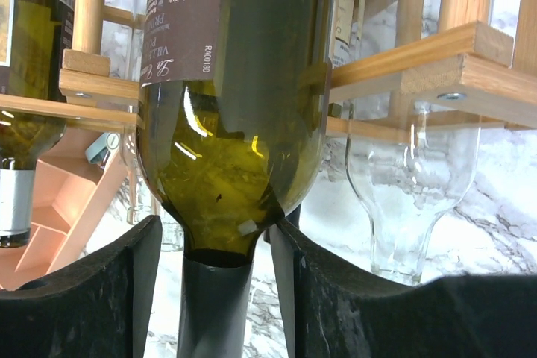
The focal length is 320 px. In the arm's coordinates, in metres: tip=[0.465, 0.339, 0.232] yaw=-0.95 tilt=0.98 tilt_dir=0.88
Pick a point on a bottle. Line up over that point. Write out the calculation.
Bottle: pixel (234, 80)
Spot straight below the gripper: (217, 222)
Error right in the picture ≈ 0.025 m
Error up in the picture ≈ 0.049 m
Picture right, in the arm's axes = (cos(yaw), sin(yaw)) = (cos(-0.95), sin(-0.95)) = (0.582, -0.813)
Picture up, in the arm's axes = (-sin(yaw), cos(yaw)) = (0.813, 0.582)
Move = error right × picture right + error up × picture up = 0.025 × (0.582, -0.813) + 0.049 × (0.813, 0.582) = (0.054, 0.008) m
Goal = tip + move = (0.465, 0.339) + (0.054, 0.008) = (0.519, 0.347) m
Length of the move = √(0.054² + 0.008²) = 0.055 m
Lined up before the move (within 0.02 m)? 0.055 ≥ 0.02, so no
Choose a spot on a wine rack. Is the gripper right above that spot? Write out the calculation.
Wine rack: pixel (469, 61)
Spot straight below the gripper: (217, 222)
Error right in the picture ≈ 0.092 m
Error up in the picture ≈ 0.047 m
Picture right, in the arm's axes = (cos(yaw), sin(yaw)) = (cos(-0.95), sin(-0.95)) = (0.582, -0.813)
Picture up, in the arm's axes = (-sin(yaw), cos(yaw)) = (0.813, 0.582)
Move = error right × picture right + error up × picture up = 0.092 × (0.582, -0.813) + 0.047 × (0.813, 0.582) = (0.092, -0.047) m
Goal = tip + move = (0.465, 0.339) + (0.092, -0.047) = (0.557, 0.292) m
Length of the move = √(0.092² + (-0.047)²) = 0.103 m
Lined up (within 0.02 m)? 0.103 ≥ 0.02, so no
